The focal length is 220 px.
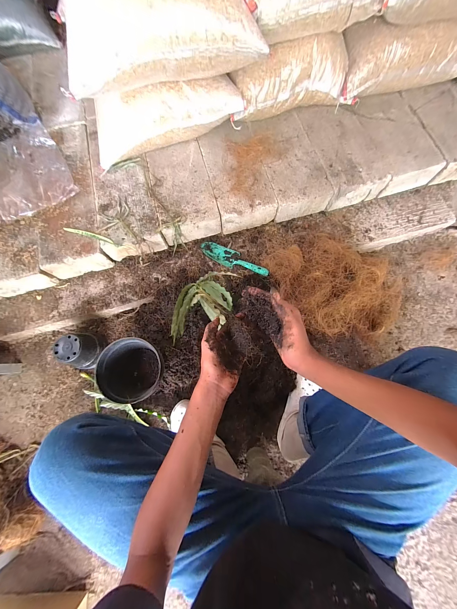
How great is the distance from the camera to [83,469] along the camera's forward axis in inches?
12.74

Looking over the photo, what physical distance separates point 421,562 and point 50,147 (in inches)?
73.06

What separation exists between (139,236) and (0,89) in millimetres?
832

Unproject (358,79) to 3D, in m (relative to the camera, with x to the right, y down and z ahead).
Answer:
(0.442, -0.770, 0.748)

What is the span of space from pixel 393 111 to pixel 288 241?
63.3 cm

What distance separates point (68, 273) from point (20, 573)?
0.852m

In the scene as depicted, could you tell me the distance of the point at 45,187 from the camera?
78.6 centimetres

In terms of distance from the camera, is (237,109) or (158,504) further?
(237,109)

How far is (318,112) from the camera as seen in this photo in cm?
85.2

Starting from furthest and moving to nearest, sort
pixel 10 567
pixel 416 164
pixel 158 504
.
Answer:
pixel 416 164 → pixel 10 567 → pixel 158 504

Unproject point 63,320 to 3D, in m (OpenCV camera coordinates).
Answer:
(-0.586, 0.056, 0.777)

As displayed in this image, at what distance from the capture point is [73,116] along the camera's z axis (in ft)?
3.004

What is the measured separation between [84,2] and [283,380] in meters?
1.049

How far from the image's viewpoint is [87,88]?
562 mm

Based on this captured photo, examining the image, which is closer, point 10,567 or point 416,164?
point 10,567

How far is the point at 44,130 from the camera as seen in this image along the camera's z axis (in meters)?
0.865

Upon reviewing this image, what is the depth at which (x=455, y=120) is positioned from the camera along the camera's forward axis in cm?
80.2

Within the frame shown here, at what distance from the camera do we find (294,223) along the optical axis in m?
0.833

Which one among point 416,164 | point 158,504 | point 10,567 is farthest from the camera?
point 416,164

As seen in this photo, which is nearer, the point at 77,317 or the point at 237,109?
the point at 237,109

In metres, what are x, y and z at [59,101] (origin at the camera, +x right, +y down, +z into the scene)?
(-0.729, -0.875, 0.944)

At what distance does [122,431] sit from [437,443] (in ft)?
1.544

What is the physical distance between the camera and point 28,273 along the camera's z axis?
715 mm
